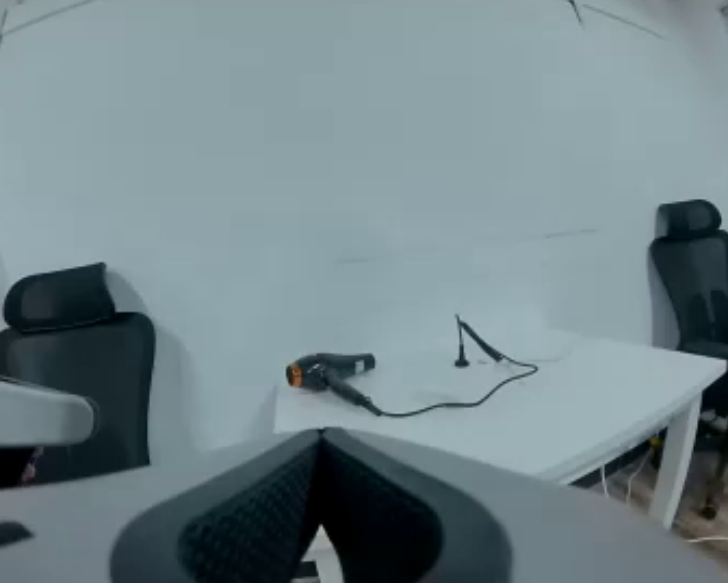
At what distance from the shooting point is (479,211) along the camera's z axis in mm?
1010

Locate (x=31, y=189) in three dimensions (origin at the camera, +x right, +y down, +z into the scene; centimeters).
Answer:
(-102.6, -30.9, 69.4)

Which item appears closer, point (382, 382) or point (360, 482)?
point (360, 482)

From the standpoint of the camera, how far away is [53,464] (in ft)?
1.831

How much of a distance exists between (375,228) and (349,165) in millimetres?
200

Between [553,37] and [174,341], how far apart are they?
72.60 inches

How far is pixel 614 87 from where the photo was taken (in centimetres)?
116.6

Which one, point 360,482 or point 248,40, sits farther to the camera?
point 248,40

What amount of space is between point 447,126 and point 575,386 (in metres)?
0.831

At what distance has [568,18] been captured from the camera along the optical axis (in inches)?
43.85

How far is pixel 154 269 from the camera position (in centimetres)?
80.4

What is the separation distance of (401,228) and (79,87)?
1.142 m

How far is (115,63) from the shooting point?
734 millimetres

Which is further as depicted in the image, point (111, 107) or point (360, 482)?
point (111, 107)

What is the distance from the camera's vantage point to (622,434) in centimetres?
41.5

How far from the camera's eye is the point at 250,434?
2.869 feet

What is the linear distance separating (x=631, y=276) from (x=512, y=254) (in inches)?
25.42

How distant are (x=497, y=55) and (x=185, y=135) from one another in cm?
113.3

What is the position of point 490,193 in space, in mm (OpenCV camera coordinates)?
(418, -315, 1018)

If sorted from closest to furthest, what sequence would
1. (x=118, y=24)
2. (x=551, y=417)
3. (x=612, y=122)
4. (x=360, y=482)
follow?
(x=360, y=482), (x=551, y=417), (x=118, y=24), (x=612, y=122)

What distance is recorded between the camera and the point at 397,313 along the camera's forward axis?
95.9cm

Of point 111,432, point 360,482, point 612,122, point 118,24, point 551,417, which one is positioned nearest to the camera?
point 360,482

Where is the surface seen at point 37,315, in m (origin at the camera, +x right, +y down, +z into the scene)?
(-0.852, 0.074, 0.625)
